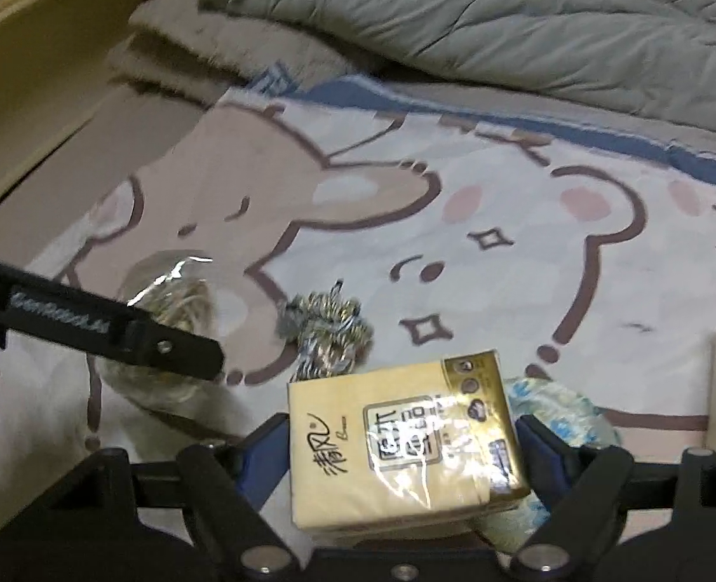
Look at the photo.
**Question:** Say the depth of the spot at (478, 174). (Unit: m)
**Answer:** 0.416

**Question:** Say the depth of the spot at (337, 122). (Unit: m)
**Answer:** 0.523

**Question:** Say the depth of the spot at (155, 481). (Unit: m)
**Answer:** 0.083

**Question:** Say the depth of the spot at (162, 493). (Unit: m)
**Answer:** 0.084

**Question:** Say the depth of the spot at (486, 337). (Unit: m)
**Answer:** 0.297

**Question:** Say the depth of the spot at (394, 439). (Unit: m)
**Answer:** 0.120

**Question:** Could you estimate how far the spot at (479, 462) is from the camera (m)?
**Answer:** 0.112

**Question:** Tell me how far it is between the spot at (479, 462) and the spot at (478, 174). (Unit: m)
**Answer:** 0.348

